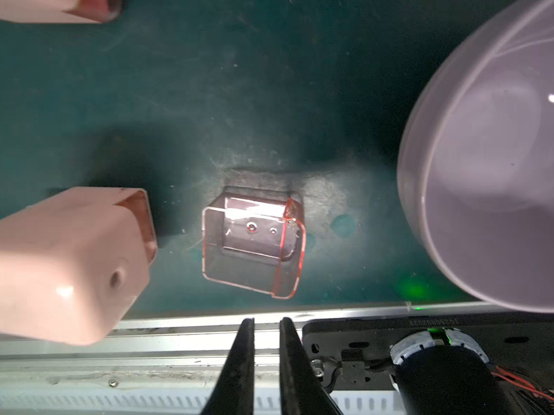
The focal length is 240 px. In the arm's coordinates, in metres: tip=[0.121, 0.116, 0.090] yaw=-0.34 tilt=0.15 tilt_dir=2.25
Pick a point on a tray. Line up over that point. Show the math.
Tray: pixel (253, 243)
Going straight down, the gripper lands at: (274, 228)
Gap right in the picture ≈ -0.016 m
Gap up in the picture ≈ -0.013 m
Picture right, in the arm's axes = (cos(yaw), sin(yaw)) = (cos(-0.34), sin(-0.34)) = (0.943, -0.333)
Picture up, in the arm's axes = (-sin(yaw), cos(yaw)) = (0.333, 0.943)
Move = gap right × picture right + gap up × picture up = -0.016 × (0.943, -0.333) + (-0.013) × (0.333, 0.943) = (-0.019, -0.007) m
Target = tip + move = (0.121, 0.116) + (-0.019, -0.007) = (0.102, 0.109) m
Distance to move = √((-0.019)² + (-0.007)²) = 0.02025 m
Lined up already (within 0.02 m)? 0.02025 ≥ 0.02, so no
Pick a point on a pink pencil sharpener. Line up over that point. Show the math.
Pink pencil sharpener: pixel (54, 261)
Going straight down, the gripper lands at: (274, 228)
Gap right in the picture ≈ -0.093 m
Gap up in the picture ≈ 0.018 m, ignoring height (the point only appears below the landing spot because of the viewpoint)
Picture right, in the arm's axes = (cos(yaw), sin(yaw)) = (cos(-0.34), sin(-0.34)) = (0.943, -0.333)
Picture up, in the arm's axes = (-sin(yaw), cos(yaw)) = (0.333, 0.943)
Move = gap right × picture right + gap up × picture up = -0.093 × (0.943, -0.333) + 0.018 × (0.333, 0.943) = (-0.082, 0.048) m
Target = tip + move = (0.121, 0.116) + (-0.082, 0.048) = (0.039, 0.164) m
Distance to move = √((-0.082)² + 0.048²) = 0.095 m
Lined up already (within 0.02 m)? 0.095 ≥ 0.02, so no
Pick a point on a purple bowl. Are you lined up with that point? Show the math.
Purple bowl: pixel (505, 165)
Going straight down, the gripper lands at: (274, 228)
Gap right in the picture ≈ 0.127 m
Gap up in the picture ≈ 0.050 m
Picture right, in the arm's axes = (cos(yaw), sin(yaw)) = (cos(-0.34), sin(-0.34)) = (0.943, -0.333)
Picture up, in the arm's axes = (-sin(yaw), cos(yaw)) = (0.333, 0.943)
Move = gap right × picture right + gap up × picture up = 0.127 × (0.943, -0.333) + 0.050 × (0.333, 0.943) = (0.136, 0.005) m
Target = tip + move = (0.121, 0.116) + (0.136, 0.005) = (0.257, 0.121) m
Distance to move = √(0.136² + 0.005²) = 0.136 m
Lined up (within 0.02 m)? 0.136 ≥ 0.02, so no
